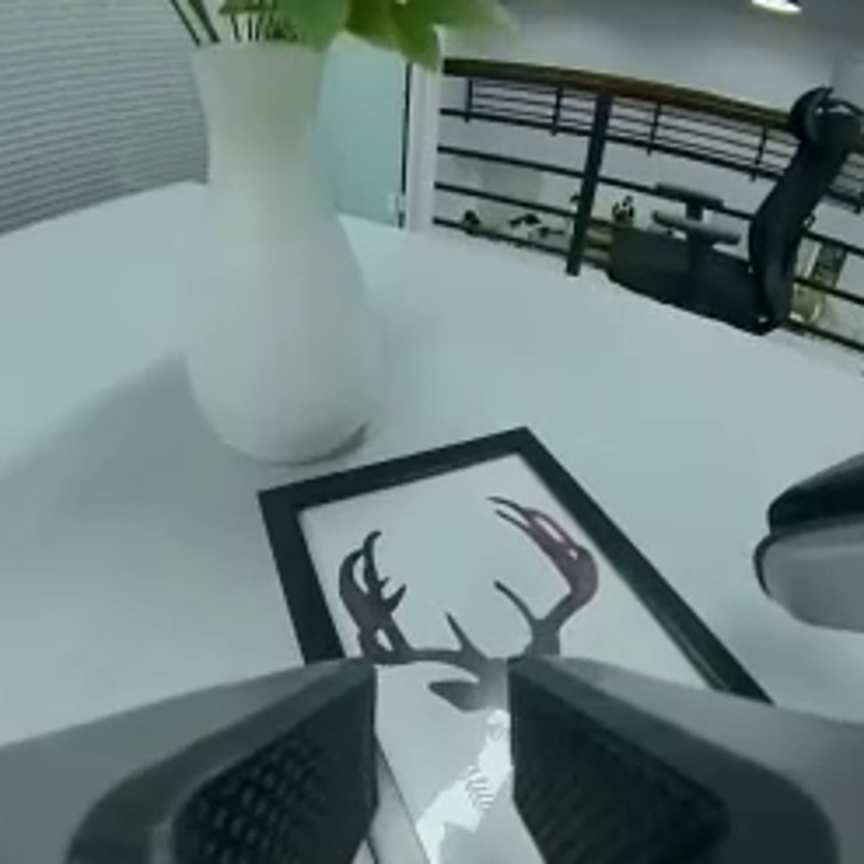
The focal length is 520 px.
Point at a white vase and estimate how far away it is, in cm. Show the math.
Location: (285, 281)
Opposite edges: (197, 251), (351, 251)
Apparent size = 351 - 197 = 154 px
Physical size ≈ 7.0 cm
Depth = focal length · physical size / apparent size = 520 · 7.0 / 154 = 23.6 cm
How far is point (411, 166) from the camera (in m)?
2.302
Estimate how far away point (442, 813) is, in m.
0.141
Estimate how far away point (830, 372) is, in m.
0.426
